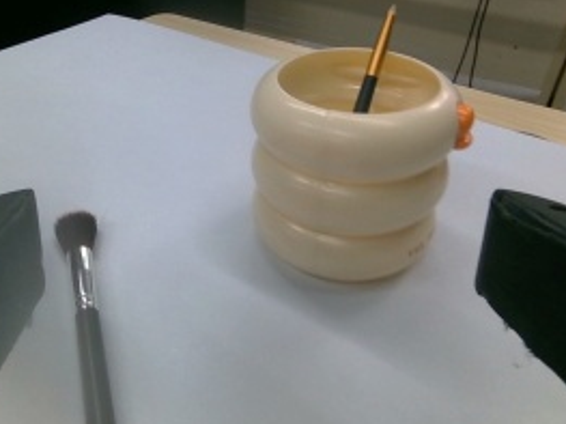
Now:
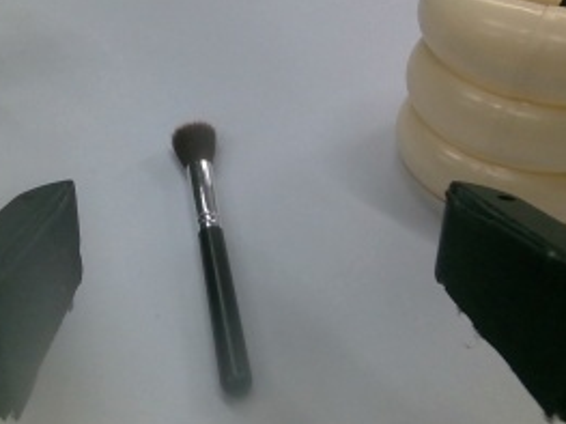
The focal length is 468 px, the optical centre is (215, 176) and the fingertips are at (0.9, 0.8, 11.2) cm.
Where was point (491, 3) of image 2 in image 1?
[294, 107]
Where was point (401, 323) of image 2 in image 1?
[258, 381]
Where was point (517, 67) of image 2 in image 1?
[317, 156]
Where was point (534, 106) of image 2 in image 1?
[337, 185]
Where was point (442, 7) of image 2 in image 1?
[265, 111]
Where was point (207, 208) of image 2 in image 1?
[84, 291]
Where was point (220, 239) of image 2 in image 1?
[95, 320]
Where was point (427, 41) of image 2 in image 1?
[260, 139]
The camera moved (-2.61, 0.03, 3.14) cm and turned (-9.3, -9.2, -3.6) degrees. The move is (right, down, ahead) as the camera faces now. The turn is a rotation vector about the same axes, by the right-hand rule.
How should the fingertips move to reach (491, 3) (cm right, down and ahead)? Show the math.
Match in image 1: (294, 107)
Lens distortion: small
With the camera's turn undone = (294, 107) rotated by (9.3, 9.2, 3.6) degrees = (386, 30)
Disparity in x = 386 − 491 = -105 px
Pixels from centre = 386 − 215 = 171 px
Depth = (focal length × move right − pixels from centre × move ahead) ÷ disparity = (468 × (-2.61) − 171 × 3.14) ÷ (-105) = (-1221.48 − 536.94) ÷ (-105) = -1758.42 ÷ (-105) = 16.7 cm
Right of the camera = (x − centre x) × depth ÷ focal length = (491 − 215) × 16.7 ÷ 468 = 9.8 cm
Down from the camera = (y − centre y) × depth ÷ focal length = (3 − 176) × 16.7 ÷ 468 = -6.2 cm
From the fingertips = (right, down, depth) − fingertips = (9.8, -6.2, 16.7) − (0.9, 0.8, 11.2) = (8.9, -7.0, 5.5) cm
Would closing now pinch that exact spot? no
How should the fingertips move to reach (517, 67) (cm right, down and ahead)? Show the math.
Match in image 1: (317, 156)
Lens distortion: small
With the camera's turn undone = (317, 156) rotated by (9.3, 9.2, 3.6) degrees = (406, 85)
Disparity in x = 406 − 517 = -111 px
Pixels from centre = 406 − 215 = 191 px
Depth = (focal length × move right − pixels from centre × move ahead) ÷ disparity = (468 × (-2.61) − 191 × 3.14) ÷ (-111) = (-1221.48 − 599.74) ÷ (-111) = -1821.22 ÷ (-111) = 16.4 cm
Right of the camera = (x − centre x) × depth ÷ focal length = (517 − 215) × 16.4 ÷ 468 = 10.6 cm
Down from the camera = (y − centre y) × depth ÷ focal length = (67 − 176) × 16.4 ÷ 468 = -3.8 cm
From the fingertips = (right, down, depth) − fingertips = (10.6, -3.8, 16.4) − (0.9, 0.8, 11.2) = (9.7, -4.6, 5.2) cm
Would closing now pinch that exact spot? no
